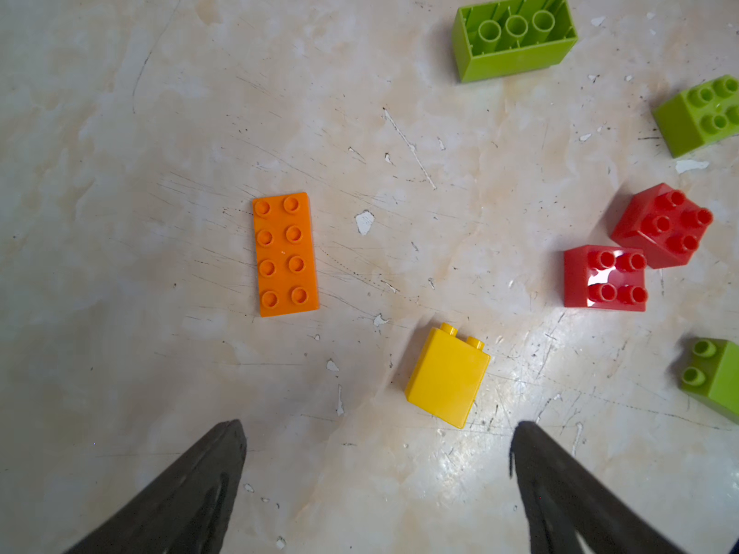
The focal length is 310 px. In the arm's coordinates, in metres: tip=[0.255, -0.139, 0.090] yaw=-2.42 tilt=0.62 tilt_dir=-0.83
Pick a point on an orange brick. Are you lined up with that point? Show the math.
Orange brick: at (286, 253)
Where the gripper would land if lowered vertically: (374, 383)
Offset right in the picture ≈ -0.048 m
Offset up in the picture ≈ 0.068 m
Picture right, in the arm's axes = (cos(yaw), sin(yaw)) = (cos(-2.42), sin(-2.42)) = (-0.751, -0.661)
Picture up, in the arm's axes = (-sin(yaw), cos(yaw)) = (0.661, -0.751)
Move = offset right · picture right + offset up · picture up = -0.048 · (-0.751, -0.661) + 0.068 · (0.661, -0.751) = (0.081, -0.019) m
New position = tip + move = (0.255, -0.139) + (0.081, -0.019) = (0.336, -0.158) m
Distance to move = √(0.081² + (-0.019)²) = 0.083 m
Lined up (within 0.02 m)? 0.083 ≥ 0.02, so no
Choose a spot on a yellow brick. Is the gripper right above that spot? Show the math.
Yellow brick: at (447, 378)
Where the gripper would land if lowered vertically: (374, 383)
Offset right in the picture ≈ 0.039 m
Offset up in the picture ≈ 0.005 m
Picture right, in the arm's axes = (cos(yaw), sin(yaw)) = (cos(-2.42), sin(-2.42)) = (-0.751, -0.661)
Picture up, in the arm's axes = (-sin(yaw), cos(yaw)) = (0.661, -0.751)
Move = offset right · picture right + offset up · picture up = 0.039 · (-0.751, -0.661) + 0.005 · (0.661, -0.751) = (-0.026, -0.030) m
New position = tip + move = (0.255, -0.139) + (-0.026, -0.030) = (0.229, -0.169) m
Distance to move = √((-0.026)² + (-0.030)²) = 0.040 m
Lined up (within 0.02 m)? 0.040 ≥ 0.02, so no
